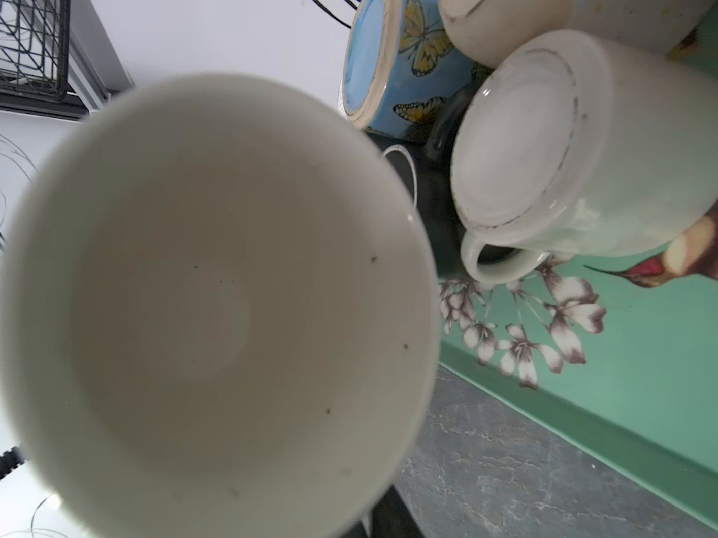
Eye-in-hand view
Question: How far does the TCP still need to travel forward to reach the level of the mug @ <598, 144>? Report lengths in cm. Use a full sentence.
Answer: Depth-wise, along the approach, the mug @ <598, 144> lies in front of the fingers by 6.9 cm.

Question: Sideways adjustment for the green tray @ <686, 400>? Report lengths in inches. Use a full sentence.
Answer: The side offset from the fingertips to the green tray @ <686, 400> works out to 6.5 in to the right.

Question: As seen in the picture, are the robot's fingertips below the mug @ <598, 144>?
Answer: Yes.

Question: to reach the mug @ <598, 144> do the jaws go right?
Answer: yes

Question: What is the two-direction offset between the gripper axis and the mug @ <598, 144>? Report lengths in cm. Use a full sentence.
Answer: The sideways and vertical offset from the gripper's axis to the mug @ <598, 144> is 9.8 cm to the right and 8.1 cm up.

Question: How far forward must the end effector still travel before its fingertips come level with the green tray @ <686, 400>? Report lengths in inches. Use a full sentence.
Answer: The axial distance from the jaws to the green tray @ <686, 400> is 2.3 in.

